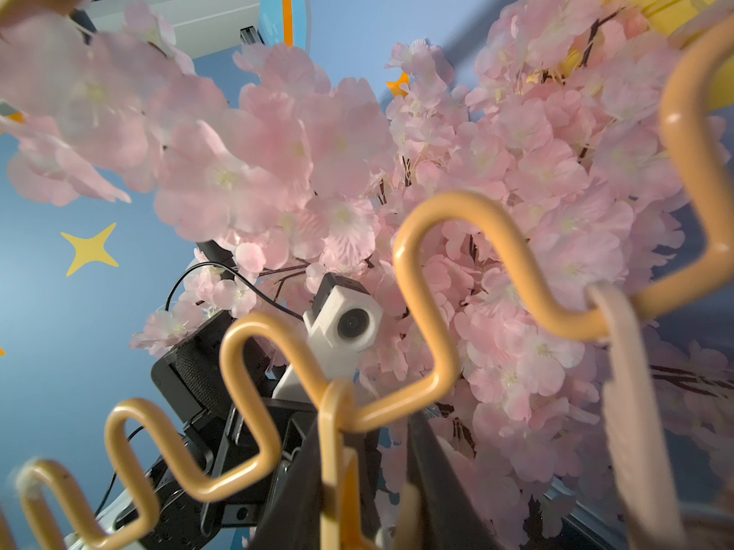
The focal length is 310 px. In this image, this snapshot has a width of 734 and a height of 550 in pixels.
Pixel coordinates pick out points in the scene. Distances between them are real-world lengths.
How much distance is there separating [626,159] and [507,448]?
0.539 feet

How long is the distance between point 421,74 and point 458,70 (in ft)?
0.120

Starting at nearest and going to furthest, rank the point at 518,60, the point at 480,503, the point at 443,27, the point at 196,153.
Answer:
the point at 196,153 < the point at 518,60 < the point at 480,503 < the point at 443,27

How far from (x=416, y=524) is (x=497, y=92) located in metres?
0.253

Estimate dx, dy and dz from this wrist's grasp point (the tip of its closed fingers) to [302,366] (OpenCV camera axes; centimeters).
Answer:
(-2.0, -1.9, 0.1)

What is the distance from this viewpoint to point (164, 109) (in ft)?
0.316

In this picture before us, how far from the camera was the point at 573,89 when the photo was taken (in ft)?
0.603

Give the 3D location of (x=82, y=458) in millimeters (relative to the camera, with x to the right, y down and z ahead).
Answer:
(-544, 326, 599)

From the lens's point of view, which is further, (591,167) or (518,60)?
(518,60)

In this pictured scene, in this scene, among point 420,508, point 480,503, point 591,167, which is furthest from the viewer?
point 480,503

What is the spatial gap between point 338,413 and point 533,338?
5.37 inches

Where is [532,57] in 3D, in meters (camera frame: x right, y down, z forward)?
(0.103, -0.127, 0.187)

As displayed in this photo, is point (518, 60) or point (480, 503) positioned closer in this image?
point (518, 60)

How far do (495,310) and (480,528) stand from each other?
0.134m

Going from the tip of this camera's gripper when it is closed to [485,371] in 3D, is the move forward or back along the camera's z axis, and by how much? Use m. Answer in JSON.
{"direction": "forward", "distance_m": 0.099}

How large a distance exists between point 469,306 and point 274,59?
0.177m

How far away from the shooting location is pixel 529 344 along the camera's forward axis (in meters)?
0.180

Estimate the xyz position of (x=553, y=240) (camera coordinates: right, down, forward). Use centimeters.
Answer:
(8.9, -1.6, 14.7)

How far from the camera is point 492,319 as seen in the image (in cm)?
18.6

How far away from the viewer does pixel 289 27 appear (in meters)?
0.532

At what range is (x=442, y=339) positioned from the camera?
8.9 centimetres

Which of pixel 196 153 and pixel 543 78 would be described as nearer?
pixel 196 153

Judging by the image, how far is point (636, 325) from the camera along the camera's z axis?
7.2cm

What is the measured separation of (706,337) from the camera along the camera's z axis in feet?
0.771

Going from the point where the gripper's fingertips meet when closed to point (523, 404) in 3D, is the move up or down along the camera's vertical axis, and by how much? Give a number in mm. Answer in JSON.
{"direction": "down", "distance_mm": 24}

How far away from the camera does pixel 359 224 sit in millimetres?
147

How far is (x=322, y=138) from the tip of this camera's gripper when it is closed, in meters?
0.104
